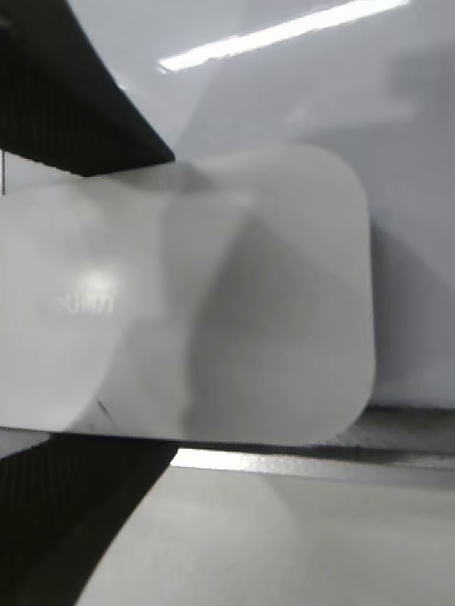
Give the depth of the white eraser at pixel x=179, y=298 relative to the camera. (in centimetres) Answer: 10.3
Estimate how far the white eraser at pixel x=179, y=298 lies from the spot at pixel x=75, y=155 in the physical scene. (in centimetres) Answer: 3.9
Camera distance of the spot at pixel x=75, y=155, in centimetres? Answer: 10.3
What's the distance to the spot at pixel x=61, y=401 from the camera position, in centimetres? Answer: 11.4
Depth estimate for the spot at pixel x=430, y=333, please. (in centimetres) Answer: 11.3
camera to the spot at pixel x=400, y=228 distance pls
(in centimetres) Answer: 11.7
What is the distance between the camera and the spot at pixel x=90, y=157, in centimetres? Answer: 10.5
